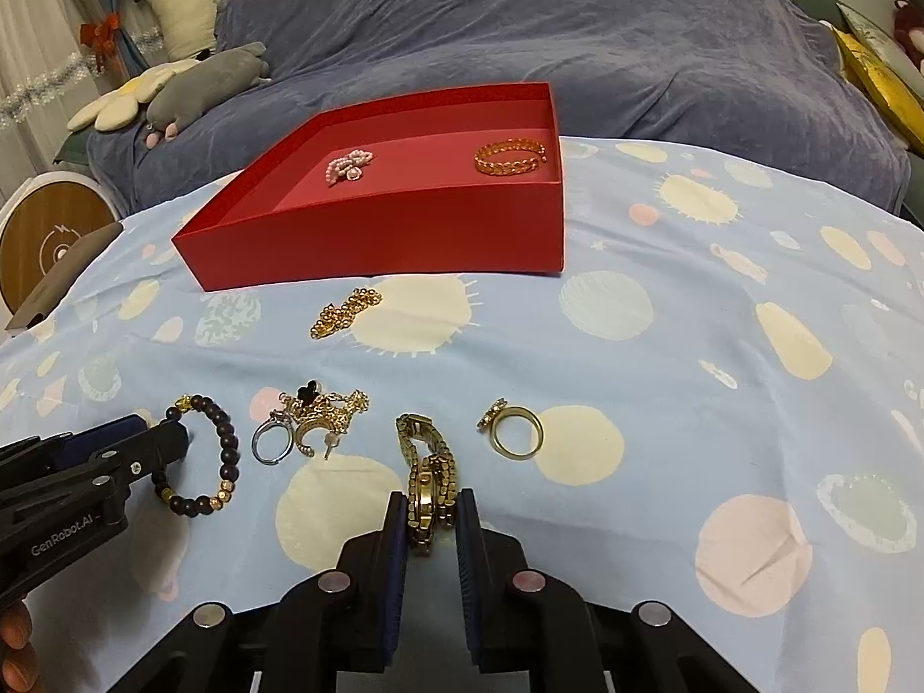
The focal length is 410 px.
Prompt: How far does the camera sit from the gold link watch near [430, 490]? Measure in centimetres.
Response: 13.3

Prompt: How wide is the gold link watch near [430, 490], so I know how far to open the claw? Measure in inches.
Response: 0.7

